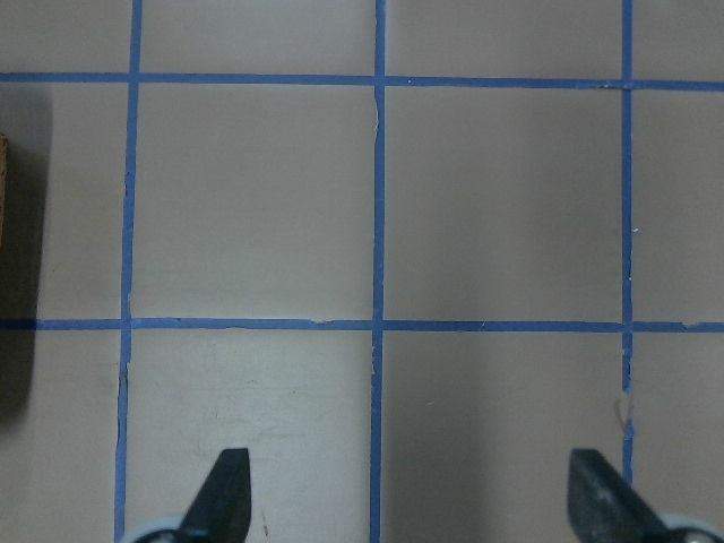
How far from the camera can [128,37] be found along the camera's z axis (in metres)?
0.489

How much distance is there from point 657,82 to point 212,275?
0.459 metres

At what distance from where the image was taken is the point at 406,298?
19.78 inches

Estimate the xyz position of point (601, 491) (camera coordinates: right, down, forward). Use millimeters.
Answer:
(52, 50, 120)

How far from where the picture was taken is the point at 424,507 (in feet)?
1.663

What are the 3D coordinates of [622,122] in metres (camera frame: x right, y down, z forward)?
(0.238, -0.141, 0.500)

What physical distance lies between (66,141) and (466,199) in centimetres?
37.7

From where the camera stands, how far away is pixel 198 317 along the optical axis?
498mm

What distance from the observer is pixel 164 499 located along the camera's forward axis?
0.501 meters

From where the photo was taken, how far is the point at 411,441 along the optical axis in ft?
1.657

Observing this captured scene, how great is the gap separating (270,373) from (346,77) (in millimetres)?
287

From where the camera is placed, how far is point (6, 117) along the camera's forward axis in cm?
48.9

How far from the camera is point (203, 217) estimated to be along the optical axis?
0.496 m

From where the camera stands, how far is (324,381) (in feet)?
1.642

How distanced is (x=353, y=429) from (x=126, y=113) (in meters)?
0.364

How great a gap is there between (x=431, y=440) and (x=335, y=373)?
4.41 inches

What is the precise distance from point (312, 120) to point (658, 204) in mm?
338

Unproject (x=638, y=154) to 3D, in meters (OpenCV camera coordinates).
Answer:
(0.254, -0.112, 0.502)
